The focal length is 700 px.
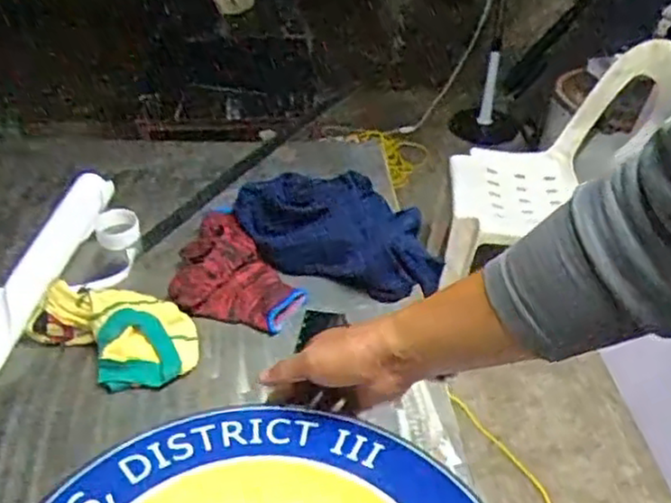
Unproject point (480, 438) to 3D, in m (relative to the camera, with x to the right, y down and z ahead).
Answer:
(0.333, 0.431, 1.622)

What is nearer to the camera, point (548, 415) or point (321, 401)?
point (321, 401)

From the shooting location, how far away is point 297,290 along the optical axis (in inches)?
33.01

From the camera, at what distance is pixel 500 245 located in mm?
1688

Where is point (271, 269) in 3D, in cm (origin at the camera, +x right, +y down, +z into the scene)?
(-7.9, 2.2, 86.4)

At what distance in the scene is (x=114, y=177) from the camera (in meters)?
0.98

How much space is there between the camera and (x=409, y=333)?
1.844 ft

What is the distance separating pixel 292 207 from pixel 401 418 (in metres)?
0.30

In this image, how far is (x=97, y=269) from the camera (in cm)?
86.8

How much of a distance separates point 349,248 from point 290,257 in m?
0.07

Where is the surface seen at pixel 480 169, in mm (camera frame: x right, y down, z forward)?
(381, -217, 1856)

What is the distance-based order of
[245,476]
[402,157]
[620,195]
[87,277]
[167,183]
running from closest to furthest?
1. [620,195]
2. [245,476]
3. [87,277]
4. [167,183]
5. [402,157]

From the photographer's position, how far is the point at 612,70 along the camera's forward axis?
1874 mm

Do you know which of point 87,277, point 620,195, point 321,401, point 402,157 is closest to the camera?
point 620,195

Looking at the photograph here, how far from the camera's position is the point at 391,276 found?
0.86 meters

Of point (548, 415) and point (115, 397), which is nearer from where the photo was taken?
point (115, 397)

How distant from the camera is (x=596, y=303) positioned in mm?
460

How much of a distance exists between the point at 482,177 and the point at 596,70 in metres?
0.44

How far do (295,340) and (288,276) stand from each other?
9.4cm

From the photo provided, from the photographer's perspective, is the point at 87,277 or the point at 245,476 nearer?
the point at 245,476

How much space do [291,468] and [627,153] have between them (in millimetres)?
1728

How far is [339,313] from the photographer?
822 mm

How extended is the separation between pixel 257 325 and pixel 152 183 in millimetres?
338
